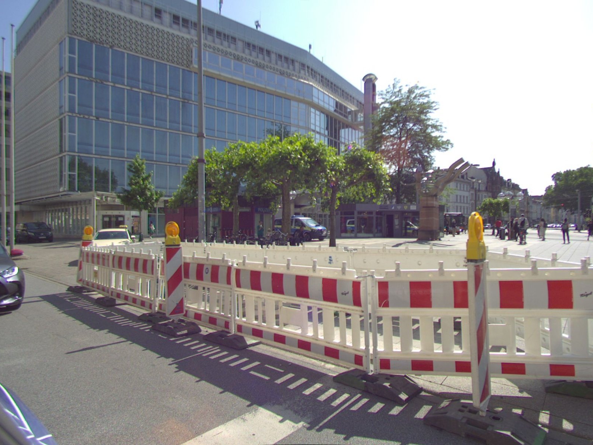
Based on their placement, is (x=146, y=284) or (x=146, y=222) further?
(x=146, y=222)

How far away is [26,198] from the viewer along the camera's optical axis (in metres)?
52.0

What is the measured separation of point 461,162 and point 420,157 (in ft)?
93.5

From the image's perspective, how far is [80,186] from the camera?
4167 cm

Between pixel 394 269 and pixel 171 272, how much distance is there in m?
3.56

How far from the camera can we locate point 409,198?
4950 cm

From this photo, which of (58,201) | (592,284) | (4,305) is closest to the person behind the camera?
(592,284)

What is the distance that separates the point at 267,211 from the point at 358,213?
11.2 metres

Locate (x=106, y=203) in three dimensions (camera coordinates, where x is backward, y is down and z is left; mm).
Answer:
(-34915, -1691, 17550)

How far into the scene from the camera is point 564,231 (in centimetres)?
2378

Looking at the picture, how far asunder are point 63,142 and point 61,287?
122ft

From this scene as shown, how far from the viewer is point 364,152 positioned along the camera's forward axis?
20.1m

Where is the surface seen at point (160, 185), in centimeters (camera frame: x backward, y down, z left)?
(-4736, -460, 1711)

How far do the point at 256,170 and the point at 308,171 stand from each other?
2.42m

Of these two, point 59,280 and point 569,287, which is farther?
point 59,280

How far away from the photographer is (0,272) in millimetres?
7432

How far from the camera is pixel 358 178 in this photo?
74.0ft

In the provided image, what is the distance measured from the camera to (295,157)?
1545 cm

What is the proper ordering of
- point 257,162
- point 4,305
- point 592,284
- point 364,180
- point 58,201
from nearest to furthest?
point 592,284 → point 4,305 → point 257,162 → point 364,180 → point 58,201

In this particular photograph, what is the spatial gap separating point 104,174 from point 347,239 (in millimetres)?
28858

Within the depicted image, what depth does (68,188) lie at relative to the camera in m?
40.7

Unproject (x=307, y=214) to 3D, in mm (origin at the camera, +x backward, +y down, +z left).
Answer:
(-59541, -1215, -1860)

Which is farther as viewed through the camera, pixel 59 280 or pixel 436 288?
pixel 59 280
